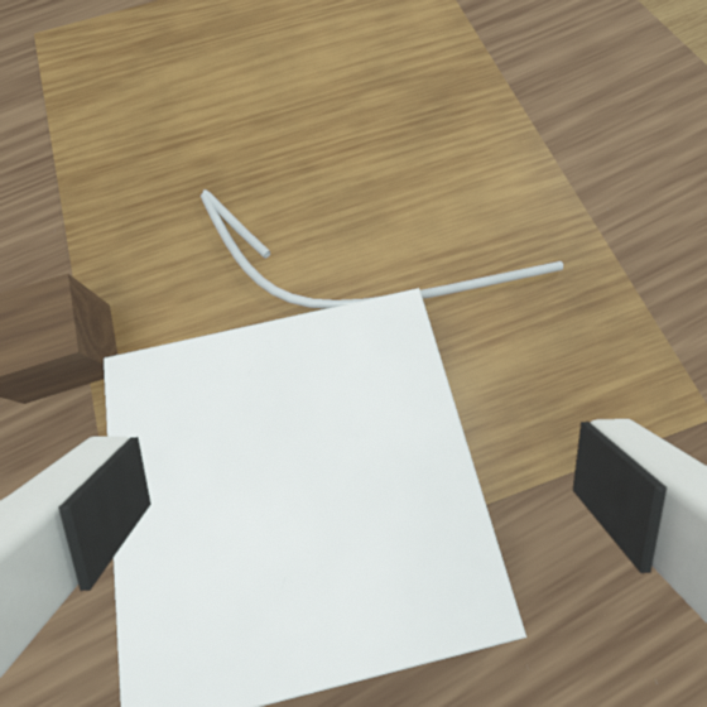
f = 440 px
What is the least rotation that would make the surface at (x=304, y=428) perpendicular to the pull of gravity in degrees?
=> 0°.
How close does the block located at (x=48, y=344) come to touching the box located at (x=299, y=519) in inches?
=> 0.2 in.
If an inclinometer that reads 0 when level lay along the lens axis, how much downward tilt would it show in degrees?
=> 72°.
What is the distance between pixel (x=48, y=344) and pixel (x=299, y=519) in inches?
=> 5.7 in.
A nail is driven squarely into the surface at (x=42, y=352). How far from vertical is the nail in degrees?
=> 0°.
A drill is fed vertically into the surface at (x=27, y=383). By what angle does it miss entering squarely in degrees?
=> 90°.
